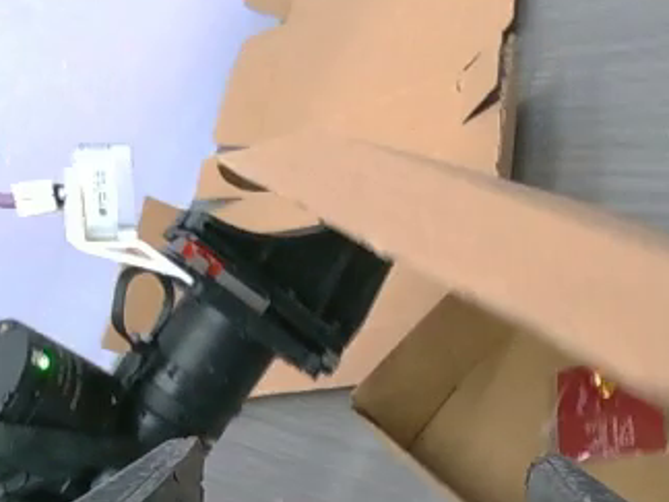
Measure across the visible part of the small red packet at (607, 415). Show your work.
Real size ≈ 6.0 cm
Opposite edges: (556, 415), (663, 415)
Apparent size = 663 - 556 = 107 px
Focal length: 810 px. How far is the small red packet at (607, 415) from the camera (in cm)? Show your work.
Depth = focal length · real size / apparent size = 810 · 6.0 / 107 = 45.4 cm
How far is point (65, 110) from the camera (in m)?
0.83
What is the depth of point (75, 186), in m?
0.35
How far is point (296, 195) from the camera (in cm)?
31.7
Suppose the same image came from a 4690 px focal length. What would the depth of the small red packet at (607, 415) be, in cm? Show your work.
Depth = focal length · real size / apparent size = 4690 · 6.0 / 107 = 263.0 cm
